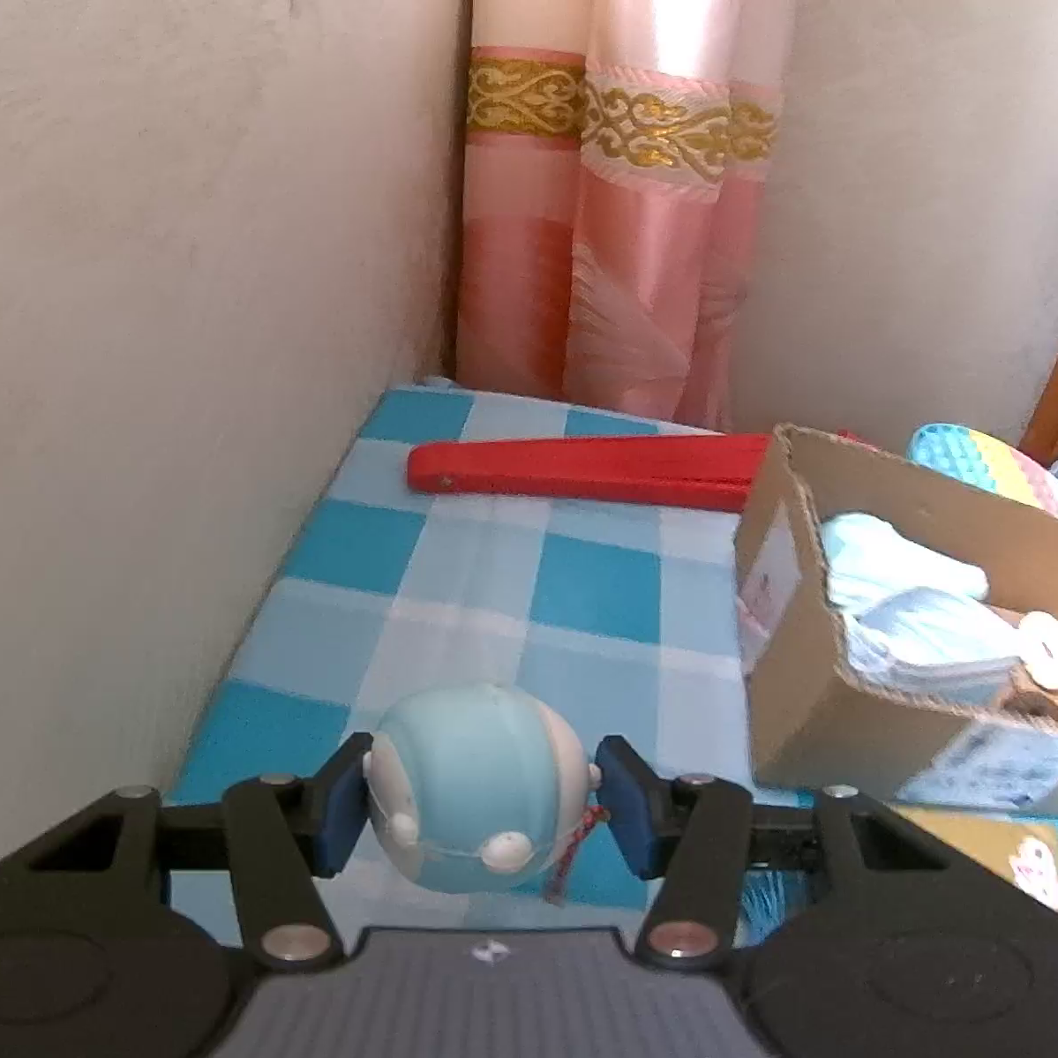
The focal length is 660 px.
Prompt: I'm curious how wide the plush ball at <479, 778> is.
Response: 4.4 cm

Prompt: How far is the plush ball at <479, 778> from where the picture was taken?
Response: 11.4 cm

